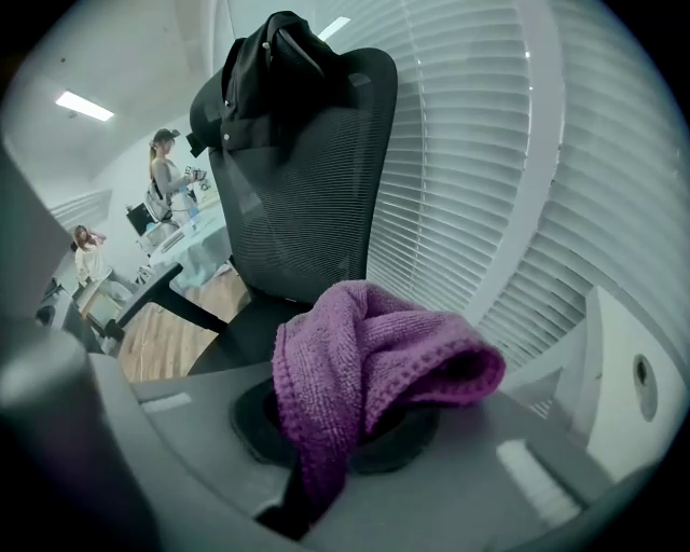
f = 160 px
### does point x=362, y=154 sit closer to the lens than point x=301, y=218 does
Yes.

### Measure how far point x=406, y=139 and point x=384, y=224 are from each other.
Approx. 19.8 cm.

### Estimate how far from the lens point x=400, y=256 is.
Approx. 39.6 cm.

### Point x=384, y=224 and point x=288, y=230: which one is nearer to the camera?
Point x=288, y=230.

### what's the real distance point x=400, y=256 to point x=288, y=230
Approx. 27.2 cm.

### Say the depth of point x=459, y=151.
Approx. 17.2 cm.

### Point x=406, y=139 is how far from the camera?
Approx. 22.4 cm.

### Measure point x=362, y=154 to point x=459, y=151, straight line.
Approx. 14.2 cm.

